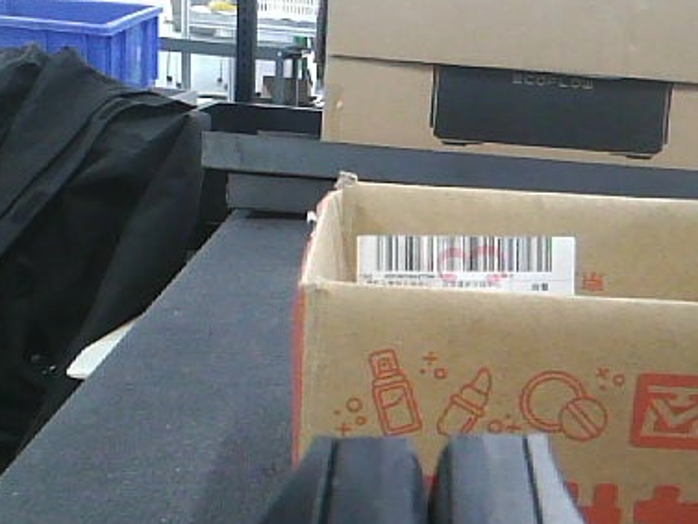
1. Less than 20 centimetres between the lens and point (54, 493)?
no
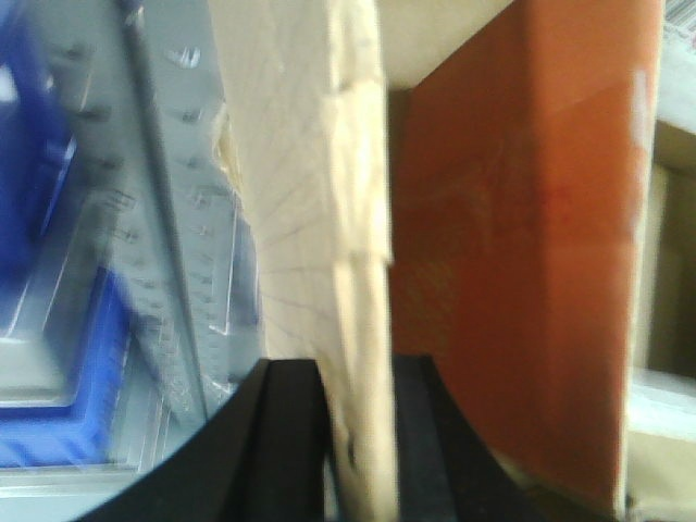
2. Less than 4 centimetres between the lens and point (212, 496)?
no
